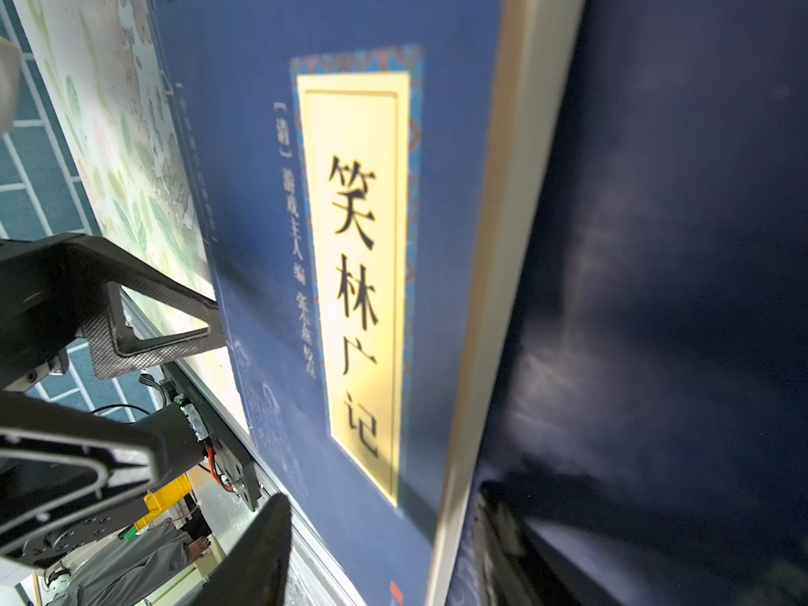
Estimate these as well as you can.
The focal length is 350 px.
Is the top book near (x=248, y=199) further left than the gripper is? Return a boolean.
True
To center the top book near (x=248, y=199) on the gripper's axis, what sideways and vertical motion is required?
Left: 34 mm, up: 69 mm
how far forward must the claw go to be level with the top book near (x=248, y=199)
40 mm
